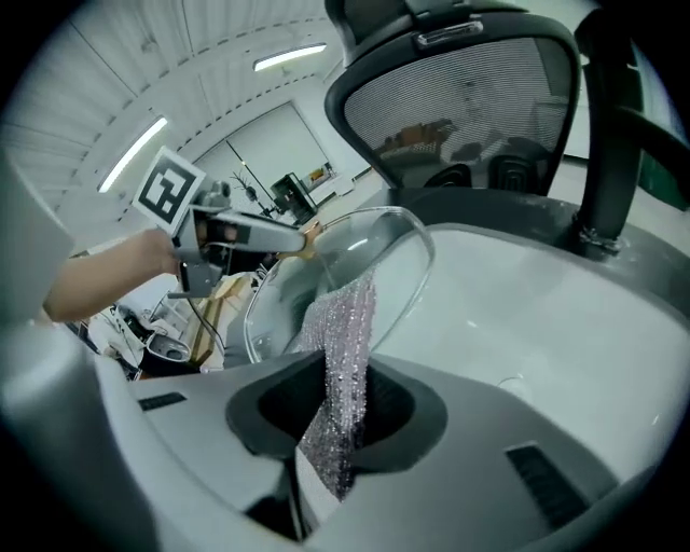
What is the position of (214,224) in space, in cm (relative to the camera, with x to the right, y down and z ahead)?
(-13.0, -4.8, 13.4)

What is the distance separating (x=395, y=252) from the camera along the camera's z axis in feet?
0.653

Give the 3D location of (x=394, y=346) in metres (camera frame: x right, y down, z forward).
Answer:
(0.044, 0.064, 0.131)

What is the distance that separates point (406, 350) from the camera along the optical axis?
0.123 meters

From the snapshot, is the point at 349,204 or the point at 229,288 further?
the point at 349,204

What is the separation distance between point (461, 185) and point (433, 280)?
0.352m

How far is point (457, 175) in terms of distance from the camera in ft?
1.000

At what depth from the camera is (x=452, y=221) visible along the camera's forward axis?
7.28 inches

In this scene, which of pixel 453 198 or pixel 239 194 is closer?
pixel 453 198

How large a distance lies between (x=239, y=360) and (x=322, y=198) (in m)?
4.007

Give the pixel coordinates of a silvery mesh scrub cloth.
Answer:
(343, 356)

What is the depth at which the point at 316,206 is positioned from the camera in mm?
3622

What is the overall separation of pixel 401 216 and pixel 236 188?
3.977 m

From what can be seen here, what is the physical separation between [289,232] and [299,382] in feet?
0.476

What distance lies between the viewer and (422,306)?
13.9 centimetres

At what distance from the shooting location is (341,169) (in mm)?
3703

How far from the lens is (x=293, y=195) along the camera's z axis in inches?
126.68

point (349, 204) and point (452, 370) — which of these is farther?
point (349, 204)
